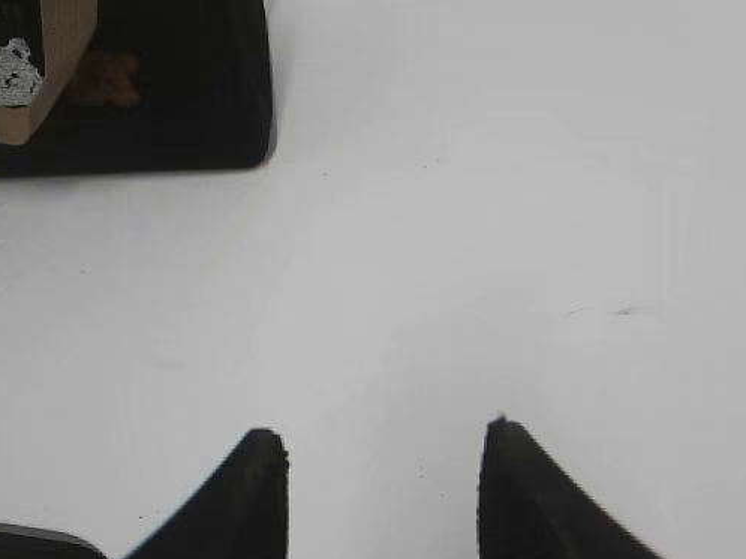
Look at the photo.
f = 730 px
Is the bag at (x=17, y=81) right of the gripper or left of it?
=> left
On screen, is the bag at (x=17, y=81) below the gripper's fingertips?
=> no
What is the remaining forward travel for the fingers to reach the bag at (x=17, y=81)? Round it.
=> approx. 31 cm
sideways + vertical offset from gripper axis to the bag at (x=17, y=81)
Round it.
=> left: 19 cm and up: 3 cm
